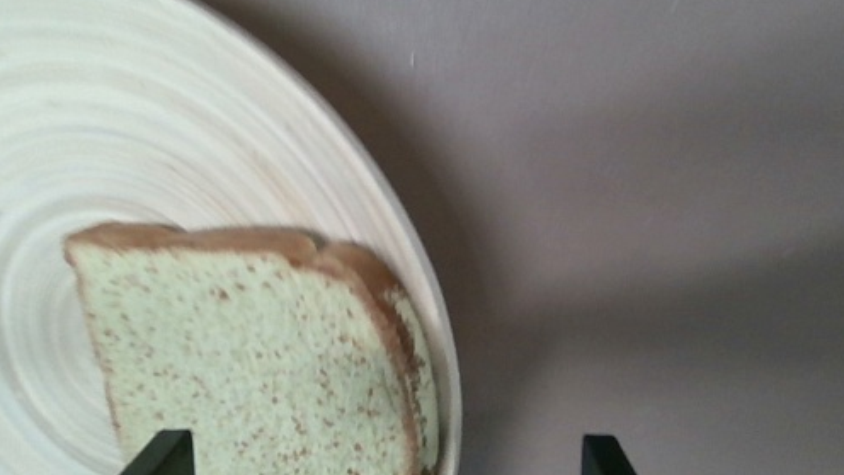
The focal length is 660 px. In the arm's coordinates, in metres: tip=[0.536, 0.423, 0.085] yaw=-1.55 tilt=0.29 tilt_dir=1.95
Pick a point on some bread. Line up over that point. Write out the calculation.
Bread: pixel (271, 343)
Where the gripper would land: (440, 365)
Error right in the picture ≈ -0.056 m
Error up in the picture ≈ 0.005 m
Picture right, in the arm's axes = (cos(yaw), sin(yaw)) = (cos(-1.55), sin(-1.55)) = (0.021, -1.000)
Picture up, in the arm's axes = (-sin(yaw), cos(yaw)) = (1.000, 0.021)
Move = error right · picture right + error up · picture up = -0.056 · (0.021, -1.000) + 0.005 · (1.000, 0.021) = (0.004, 0.056) m
Goal = tip + move = (0.536, 0.423) + (0.004, 0.056) = (0.540, 0.479) m
Distance to move = √(0.004² + 0.056²) = 0.056 m
Lined up before moving (within 0.02 m)? 0.056 ≥ 0.02, so no
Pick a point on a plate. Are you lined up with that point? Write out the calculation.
Plate: pixel (67, 96)
Where the gripper would land: (440, 365)
Error right in the picture ≈ -0.141 m
Error up in the picture ≈ 0.085 m
Picture right, in the arm's axes = (cos(yaw), sin(yaw)) = (cos(-1.55), sin(-1.55)) = (0.021, -1.000)
Picture up, in the arm's axes = (-sin(yaw), cos(yaw)) = (1.000, 0.021)
Move = error right · picture right + error up · picture up = -0.141 · (0.021, -1.000) + 0.085 · (1.000, 0.021) = (0.082, 0.143) m
Goal = tip + move = (0.536, 0.423) + (0.082, 0.143) = (0.618, 0.566) m
Distance to move = √(0.082² + 0.143²) = 0.165 m
Lined up (within 0.02 m)? 0.165 ≥ 0.02, so no
